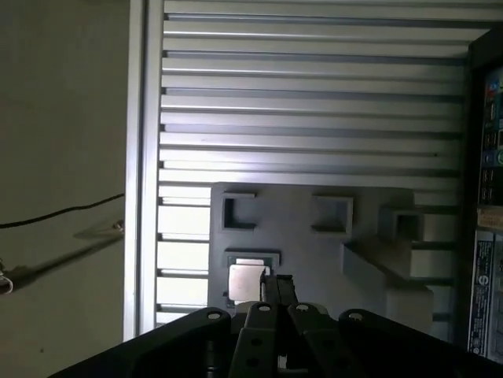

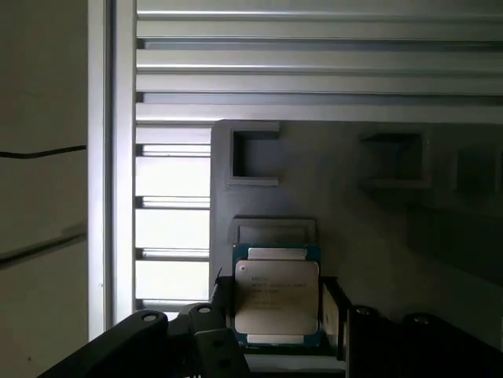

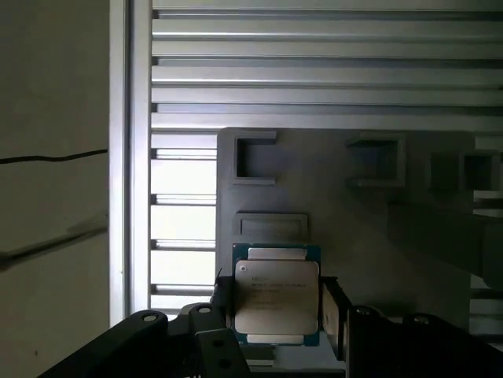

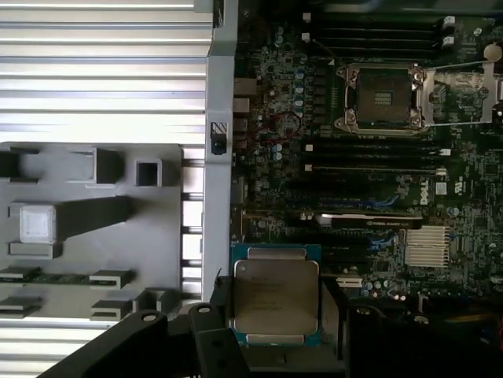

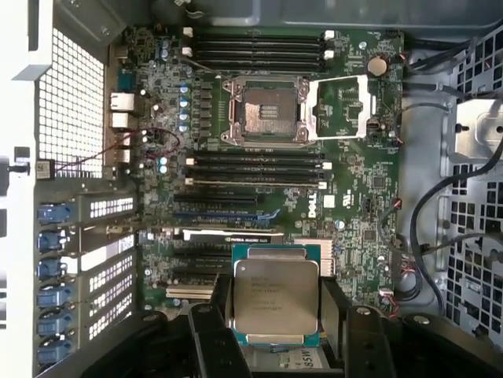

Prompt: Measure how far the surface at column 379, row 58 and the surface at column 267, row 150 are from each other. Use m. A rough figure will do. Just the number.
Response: 0.15

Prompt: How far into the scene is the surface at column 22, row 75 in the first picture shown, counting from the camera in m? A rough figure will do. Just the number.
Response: 1.16

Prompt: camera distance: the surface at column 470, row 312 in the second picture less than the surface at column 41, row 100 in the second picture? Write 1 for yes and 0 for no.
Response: 1

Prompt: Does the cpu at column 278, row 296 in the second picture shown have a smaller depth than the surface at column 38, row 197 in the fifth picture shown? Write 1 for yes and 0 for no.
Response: 1

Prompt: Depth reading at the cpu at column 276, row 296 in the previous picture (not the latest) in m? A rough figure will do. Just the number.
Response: 0.16

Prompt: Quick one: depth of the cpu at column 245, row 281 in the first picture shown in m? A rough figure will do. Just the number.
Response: 0.32

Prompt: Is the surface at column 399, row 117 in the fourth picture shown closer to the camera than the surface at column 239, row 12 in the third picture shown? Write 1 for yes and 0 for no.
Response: 0

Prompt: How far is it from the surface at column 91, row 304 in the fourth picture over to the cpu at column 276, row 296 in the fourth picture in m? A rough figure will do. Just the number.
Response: 0.30

